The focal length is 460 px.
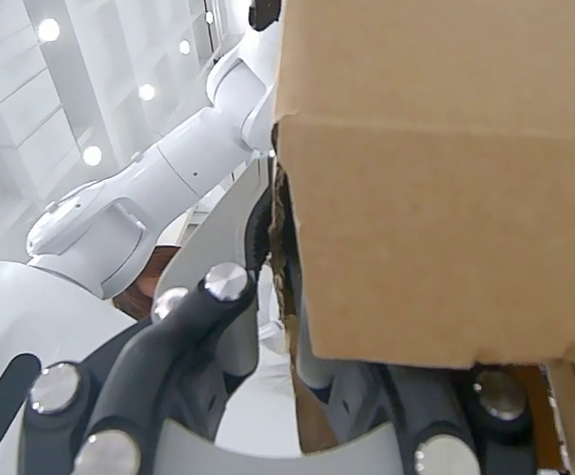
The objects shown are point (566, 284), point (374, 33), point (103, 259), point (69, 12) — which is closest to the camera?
point (566, 284)

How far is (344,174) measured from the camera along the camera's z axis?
6.9 cm

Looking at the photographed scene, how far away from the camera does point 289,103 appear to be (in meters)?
0.074

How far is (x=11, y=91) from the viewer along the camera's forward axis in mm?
4122

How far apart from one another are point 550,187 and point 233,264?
5.6 centimetres

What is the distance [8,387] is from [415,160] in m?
0.379

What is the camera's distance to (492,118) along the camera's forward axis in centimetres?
7.2

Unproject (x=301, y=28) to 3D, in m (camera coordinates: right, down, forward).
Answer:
(0.002, -0.044, 0.090)

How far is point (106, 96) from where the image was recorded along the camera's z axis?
17.368ft

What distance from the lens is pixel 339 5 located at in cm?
9.6

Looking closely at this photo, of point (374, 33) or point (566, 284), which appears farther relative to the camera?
point (374, 33)

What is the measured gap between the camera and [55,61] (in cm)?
471.7

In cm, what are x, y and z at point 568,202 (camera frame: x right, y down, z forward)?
(4.3, -0.5, 6.6)

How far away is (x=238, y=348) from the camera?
0.288 feet

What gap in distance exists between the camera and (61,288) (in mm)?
435

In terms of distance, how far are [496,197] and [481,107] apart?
18 millimetres

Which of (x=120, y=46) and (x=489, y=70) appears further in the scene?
(x=120, y=46)

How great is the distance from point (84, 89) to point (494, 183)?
563.4 cm

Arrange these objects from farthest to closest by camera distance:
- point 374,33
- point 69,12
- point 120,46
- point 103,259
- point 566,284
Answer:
point 120,46, point 69,12, point 103,259, point 374,33, point 566,284

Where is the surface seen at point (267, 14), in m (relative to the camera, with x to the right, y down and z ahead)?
(-0.009, -0.089, 0.169)

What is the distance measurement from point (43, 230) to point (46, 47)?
5.111m
